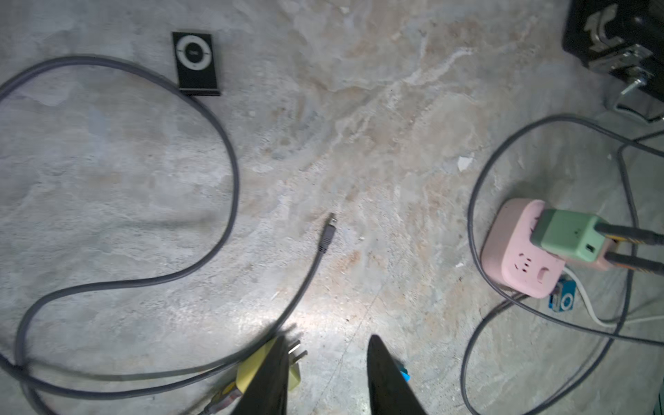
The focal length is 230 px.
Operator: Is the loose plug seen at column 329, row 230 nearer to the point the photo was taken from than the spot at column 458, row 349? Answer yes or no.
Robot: yes
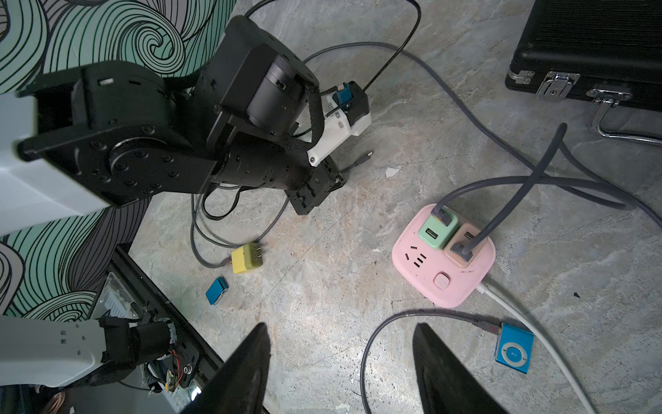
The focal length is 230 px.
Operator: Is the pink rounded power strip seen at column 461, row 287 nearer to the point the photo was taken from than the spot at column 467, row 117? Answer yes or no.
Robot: yes
